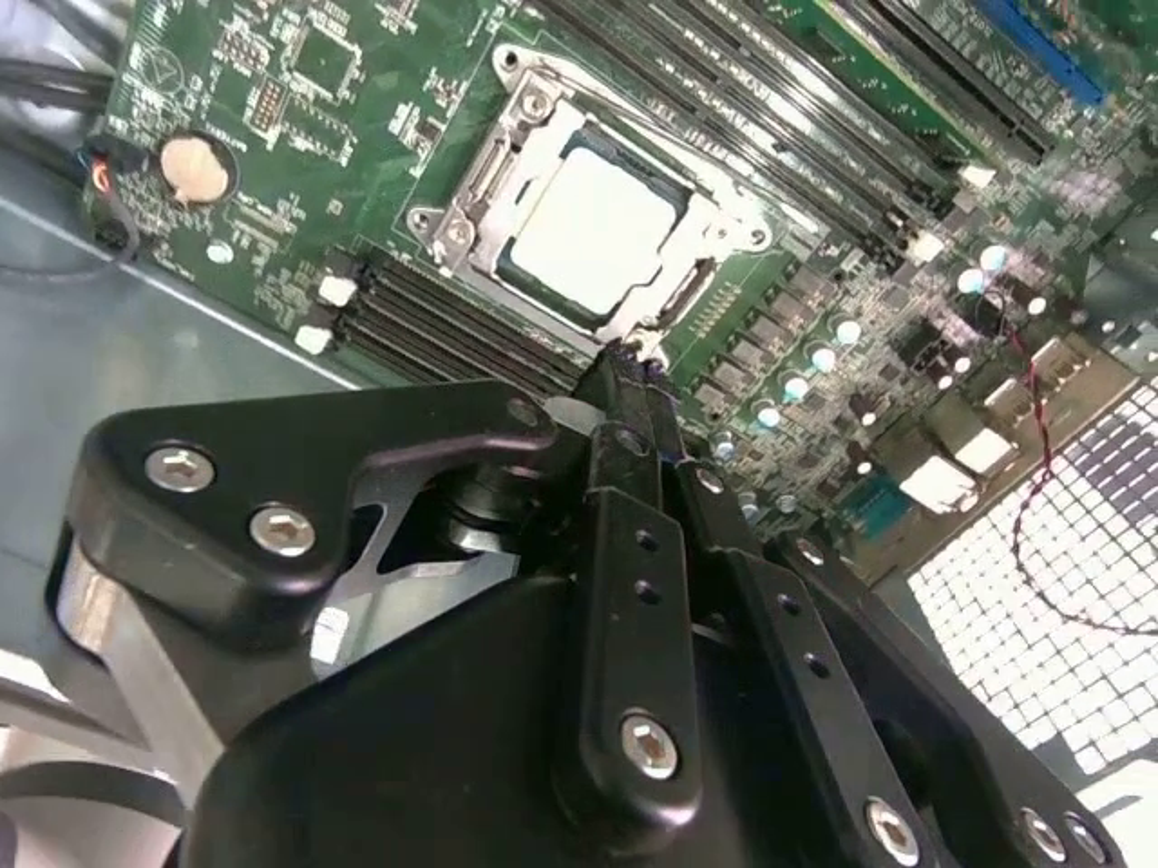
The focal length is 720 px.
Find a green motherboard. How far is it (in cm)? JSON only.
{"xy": [829, 172], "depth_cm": 22.1}
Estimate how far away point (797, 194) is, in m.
0.224
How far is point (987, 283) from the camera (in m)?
0.237
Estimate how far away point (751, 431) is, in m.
0.274
